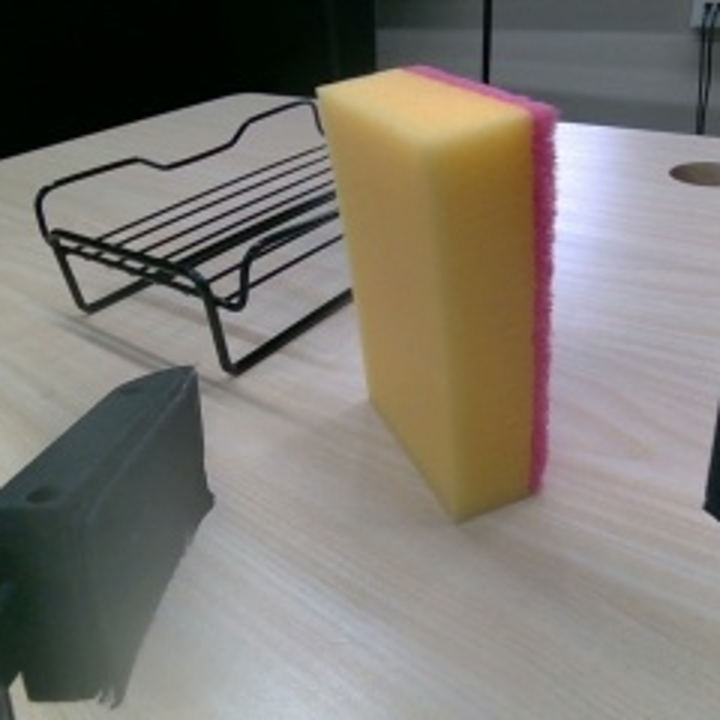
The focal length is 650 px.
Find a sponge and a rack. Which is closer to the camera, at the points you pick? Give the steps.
Sponge: at (439, 142), depth ≈ 12.7 cm
Rack: at (232, 223), depth ≈ 39.6 cm
Comparison: 12.7 < 39.6
Closer: sponge
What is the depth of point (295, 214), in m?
0.394
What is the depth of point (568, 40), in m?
1.342
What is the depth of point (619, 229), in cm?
34.5
